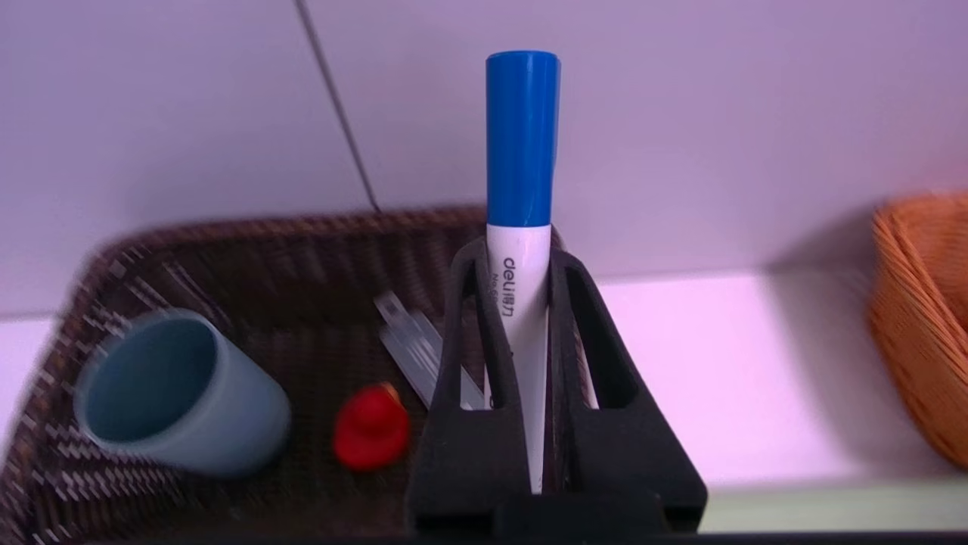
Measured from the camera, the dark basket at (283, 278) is 342 mm away.
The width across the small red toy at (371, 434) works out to 51 mm.
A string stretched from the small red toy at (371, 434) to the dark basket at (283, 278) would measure 123 mm.
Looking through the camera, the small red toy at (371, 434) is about 315 mm away.
